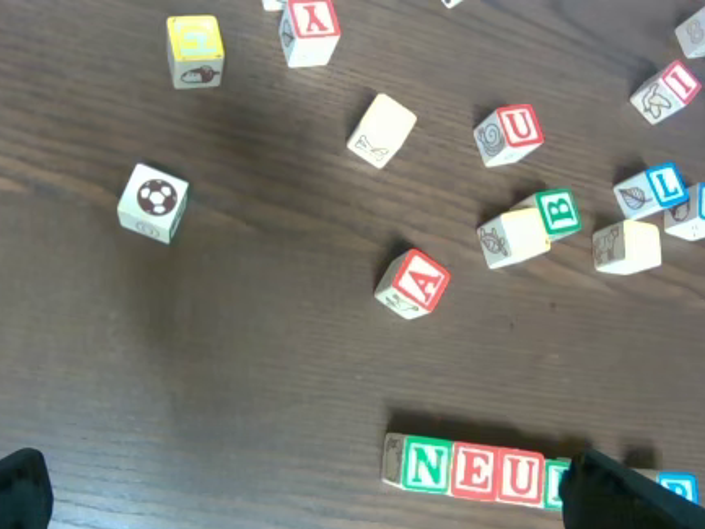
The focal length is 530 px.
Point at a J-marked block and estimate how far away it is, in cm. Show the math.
Location: (152, 205)
Endpoints: (140, 233), (164, 173)
Apparent size = sqrt((164 - 140)**2 + (233 - 173)**2) = 65 px
Physical size ~ 3.7 cm
Distance from the camera = focal length * physical size / apparent size = 530 * 3.7 / 65 = 30.2 cm
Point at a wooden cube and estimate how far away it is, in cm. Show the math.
Location: (194, 38)
Endpoints: (168, 53), (223, 50)
Apparent size = sqrt((223 - 168)**2 + (53 - 50)**2) = 55 px
Physical size ~ 3.3 cm
Distance from the camera = focal length * physical size / apparent size = 530 * 3.3 / 55 = 31.8 cm
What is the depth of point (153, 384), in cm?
29.9
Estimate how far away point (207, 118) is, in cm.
34.0
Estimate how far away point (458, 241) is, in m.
0.365
